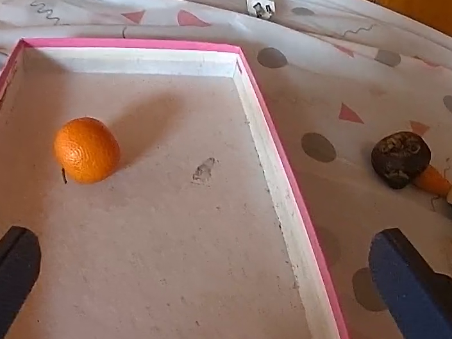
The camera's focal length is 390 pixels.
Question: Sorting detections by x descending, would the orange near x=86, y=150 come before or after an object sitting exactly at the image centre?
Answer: after

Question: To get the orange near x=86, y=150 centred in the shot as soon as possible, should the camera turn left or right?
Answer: left

